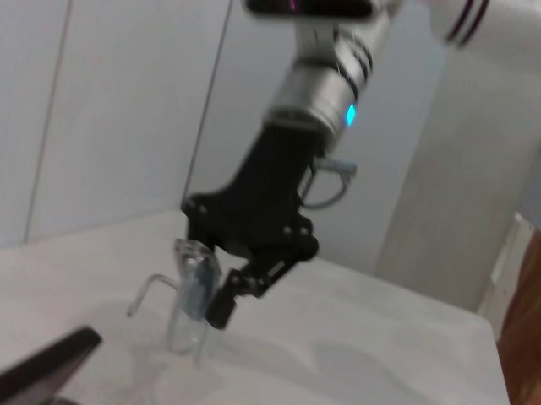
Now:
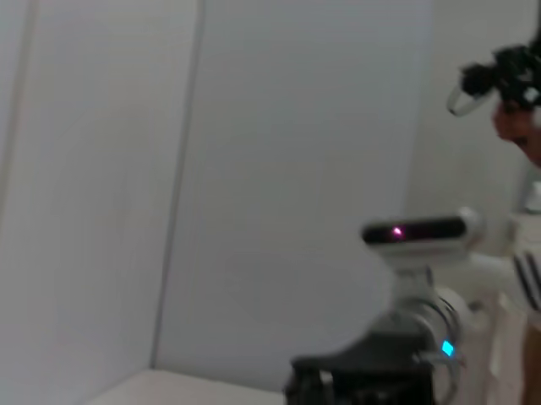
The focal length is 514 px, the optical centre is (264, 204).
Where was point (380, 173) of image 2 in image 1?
[414, 56]
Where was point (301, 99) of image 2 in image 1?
out of view
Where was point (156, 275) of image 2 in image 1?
[190, 125]
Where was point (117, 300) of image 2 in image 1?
[153, 139]
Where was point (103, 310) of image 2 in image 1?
[141, 145]
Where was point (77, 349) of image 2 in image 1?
[116, 173]
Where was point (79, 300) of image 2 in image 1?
[121, 131]
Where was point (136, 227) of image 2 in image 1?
[176, 75]
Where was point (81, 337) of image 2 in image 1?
[120, 163]
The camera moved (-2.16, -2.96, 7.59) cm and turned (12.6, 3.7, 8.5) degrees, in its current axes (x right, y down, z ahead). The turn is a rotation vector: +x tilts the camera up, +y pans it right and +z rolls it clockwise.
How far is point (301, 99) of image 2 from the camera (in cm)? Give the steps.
Match in image 1: out of view, so can't triangulate
Estimated depth ≈ 85.4 cm
